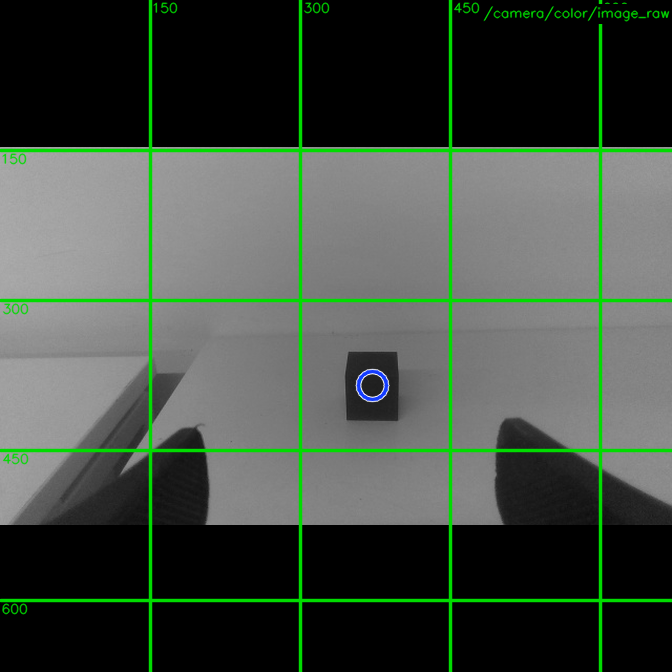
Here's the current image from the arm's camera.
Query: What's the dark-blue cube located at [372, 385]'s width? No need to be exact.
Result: 2 inches.
